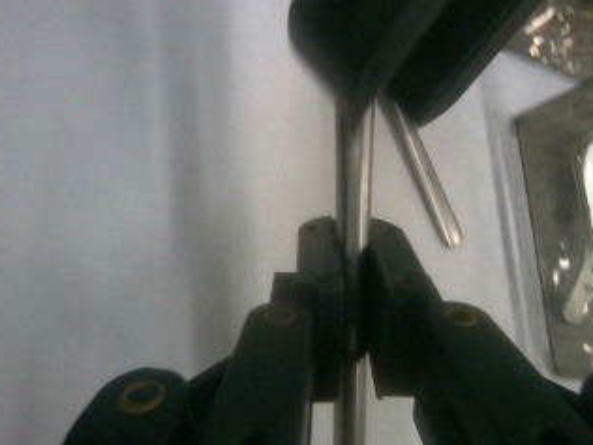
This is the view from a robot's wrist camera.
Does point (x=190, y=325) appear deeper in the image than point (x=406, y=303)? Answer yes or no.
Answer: Yes.
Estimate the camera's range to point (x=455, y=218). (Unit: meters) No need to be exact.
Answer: ~0.19 metres.
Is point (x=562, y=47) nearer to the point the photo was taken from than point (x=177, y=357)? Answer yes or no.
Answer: No.
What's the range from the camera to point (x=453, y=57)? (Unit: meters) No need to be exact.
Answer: ~0.08 metres.
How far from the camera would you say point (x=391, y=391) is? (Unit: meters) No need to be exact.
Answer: ~0.07 metres.
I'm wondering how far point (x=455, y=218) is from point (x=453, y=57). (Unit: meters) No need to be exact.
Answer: ~0.13 metres.
